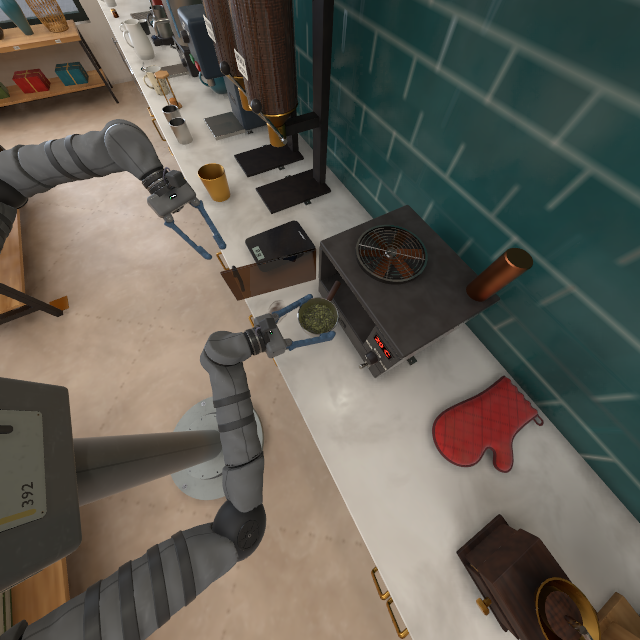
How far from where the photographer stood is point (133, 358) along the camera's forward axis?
62.42 inches

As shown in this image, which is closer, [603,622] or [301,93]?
[603,622]

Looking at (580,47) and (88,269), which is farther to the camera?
(88,269)

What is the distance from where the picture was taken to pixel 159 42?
4.950 feet

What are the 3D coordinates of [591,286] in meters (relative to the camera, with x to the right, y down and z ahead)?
(0.515, -0.064, 0.440)

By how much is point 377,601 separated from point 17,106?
578.2 cm

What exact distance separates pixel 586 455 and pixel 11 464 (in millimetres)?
1199

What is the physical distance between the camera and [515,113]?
1.397ft

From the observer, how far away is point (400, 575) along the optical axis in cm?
50.7

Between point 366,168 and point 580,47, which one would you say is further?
point 366,168

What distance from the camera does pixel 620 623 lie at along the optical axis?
1.555 feet

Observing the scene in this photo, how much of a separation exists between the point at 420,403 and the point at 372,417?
0.144 m

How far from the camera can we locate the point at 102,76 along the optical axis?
2635 millimetres

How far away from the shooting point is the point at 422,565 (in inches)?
20.24

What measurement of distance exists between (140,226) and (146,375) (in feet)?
4.537

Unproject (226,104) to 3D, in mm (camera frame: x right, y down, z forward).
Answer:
(-506, -1167, 1256)

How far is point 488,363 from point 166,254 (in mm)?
2291

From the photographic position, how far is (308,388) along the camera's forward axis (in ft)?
2.173

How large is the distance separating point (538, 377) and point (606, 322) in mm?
229

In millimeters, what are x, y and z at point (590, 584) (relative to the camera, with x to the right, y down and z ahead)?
(592, 579, 508)

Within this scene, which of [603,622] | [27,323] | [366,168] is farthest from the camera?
[27,323]

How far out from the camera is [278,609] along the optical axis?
111.3cm

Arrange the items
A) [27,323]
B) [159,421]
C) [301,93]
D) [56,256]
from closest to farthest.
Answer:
1. [301,93]
2. [159,421]
3. [27,323]
4. [56,256]
